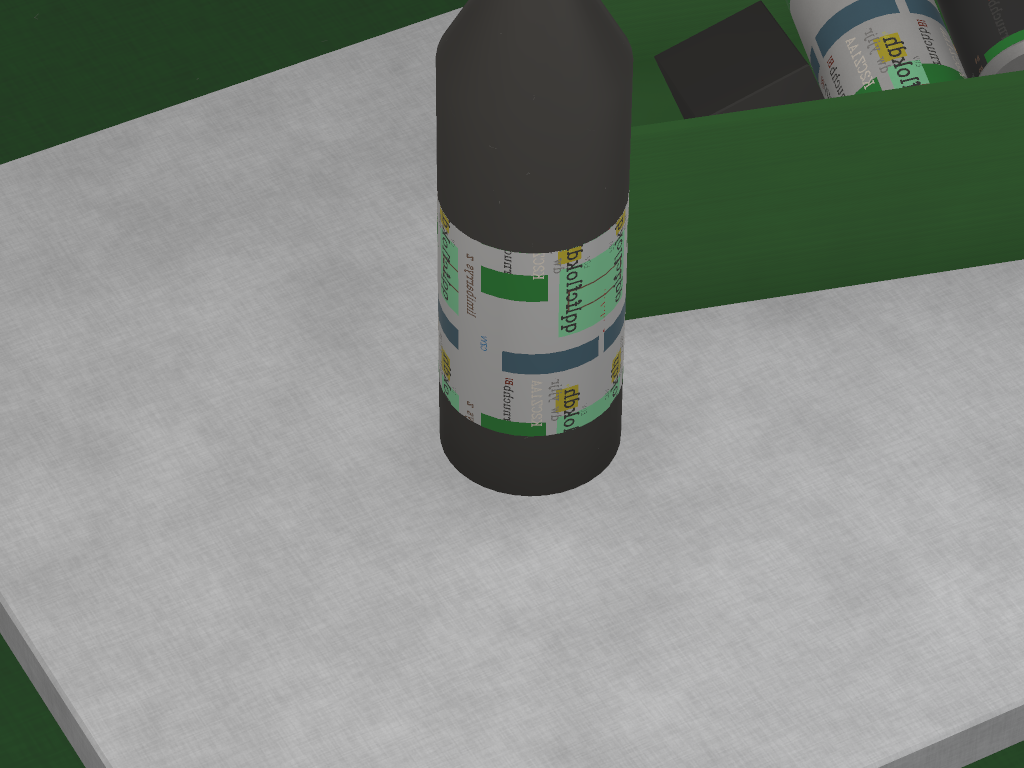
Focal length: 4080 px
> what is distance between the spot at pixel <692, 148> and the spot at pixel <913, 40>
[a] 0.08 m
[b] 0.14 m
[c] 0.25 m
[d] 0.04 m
b
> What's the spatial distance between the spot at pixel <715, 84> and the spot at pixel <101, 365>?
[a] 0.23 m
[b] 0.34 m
b
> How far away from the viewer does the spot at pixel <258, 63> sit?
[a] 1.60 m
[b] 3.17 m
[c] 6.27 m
b
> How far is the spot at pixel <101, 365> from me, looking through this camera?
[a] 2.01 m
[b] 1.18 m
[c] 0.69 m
a
